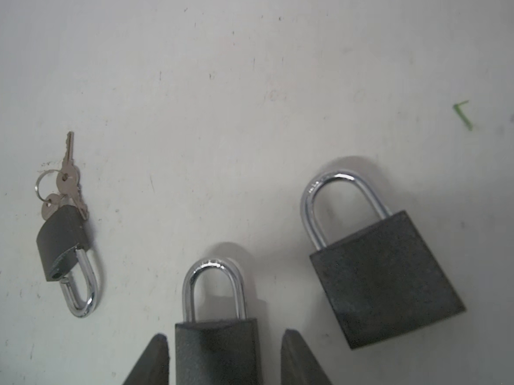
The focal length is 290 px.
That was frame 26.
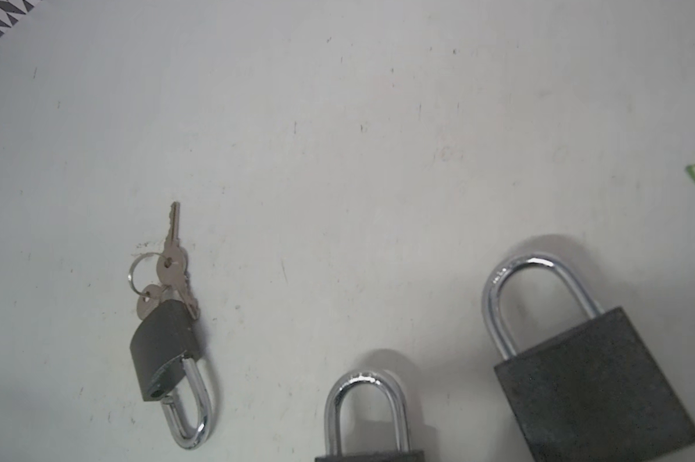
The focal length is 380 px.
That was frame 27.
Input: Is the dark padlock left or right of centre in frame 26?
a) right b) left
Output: b
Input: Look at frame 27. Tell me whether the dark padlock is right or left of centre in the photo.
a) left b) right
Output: a
